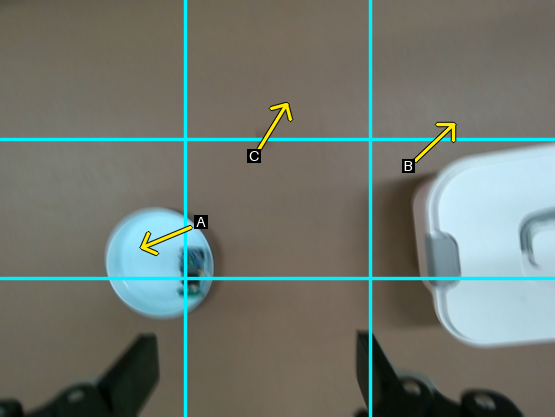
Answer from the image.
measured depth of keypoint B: 0.54 m
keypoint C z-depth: 0.55 m
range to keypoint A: 0.58 m
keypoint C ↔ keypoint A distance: 0.35 m
